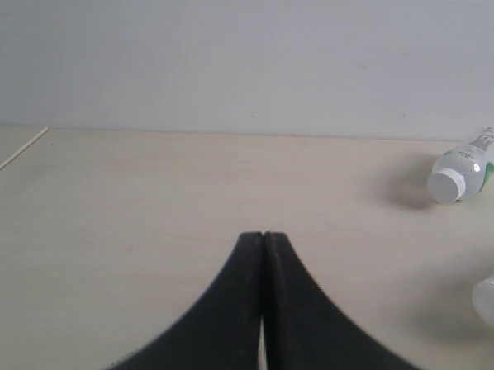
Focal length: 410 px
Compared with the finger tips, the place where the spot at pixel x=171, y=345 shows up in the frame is lower.
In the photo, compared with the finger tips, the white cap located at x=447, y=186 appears higher.
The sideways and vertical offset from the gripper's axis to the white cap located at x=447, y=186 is 21.9 centimetres right and 13.7 centimetres down.
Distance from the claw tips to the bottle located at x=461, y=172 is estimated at 44.7 centimetres.
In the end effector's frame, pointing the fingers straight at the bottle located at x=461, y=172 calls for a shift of 23.9 centimetres right and 12.4 centimetres down.
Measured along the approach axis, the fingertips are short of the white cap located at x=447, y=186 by 34.4 centimetres.
